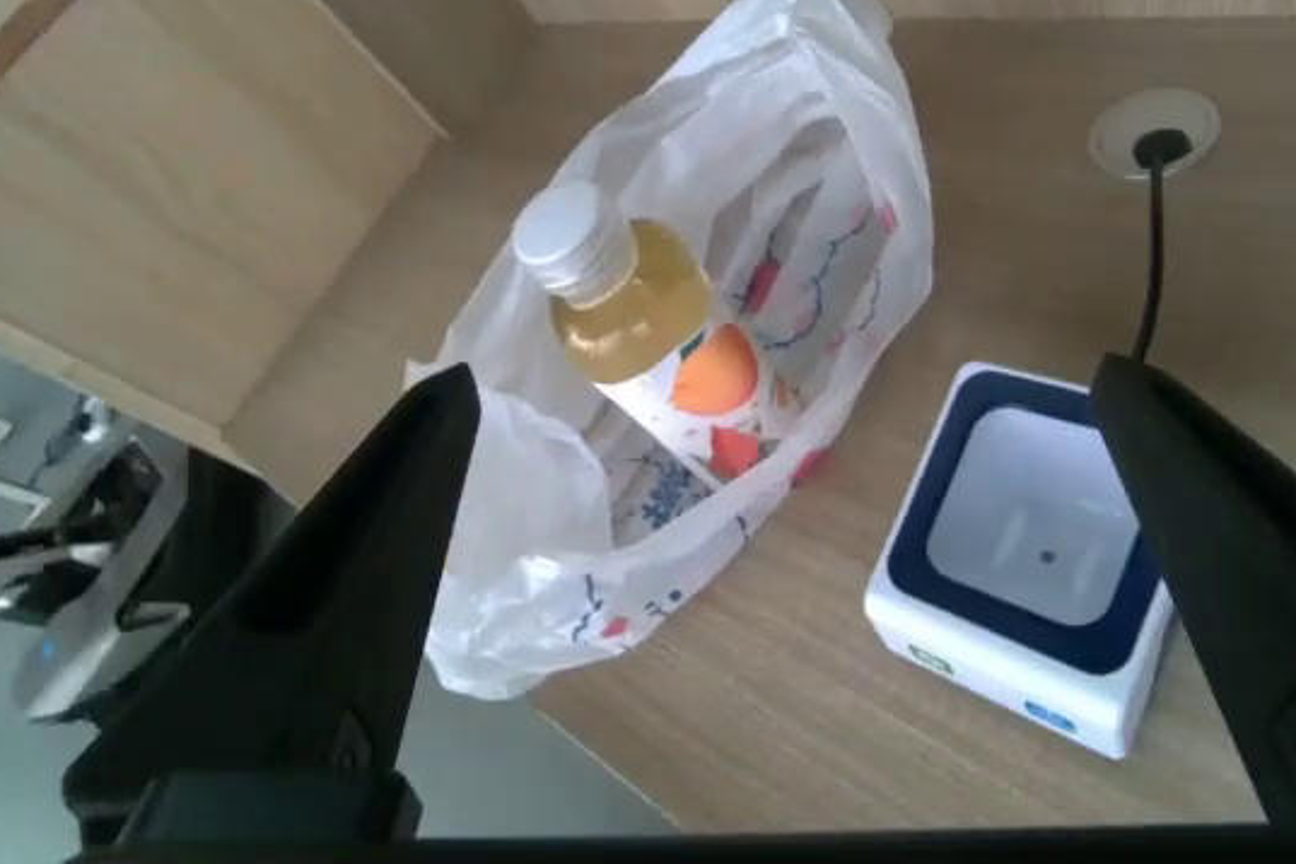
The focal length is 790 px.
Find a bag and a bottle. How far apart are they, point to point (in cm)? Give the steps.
Bag: at (759, 153), depth ≈ 47.0 cm
Bottle: at (662, 348), depth ≈ 30.3 cm
Offset across the image ≈ 14.2 cm
Depth offset = 47.0 − 30.3 = 16.7 cm
Straight-line distance = √(offset across the image² + depth offset²) = √(14.2² + 16.7²) = 21.9 cm
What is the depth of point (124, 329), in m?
0.593
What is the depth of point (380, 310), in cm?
64.1
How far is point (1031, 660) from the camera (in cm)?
25.9
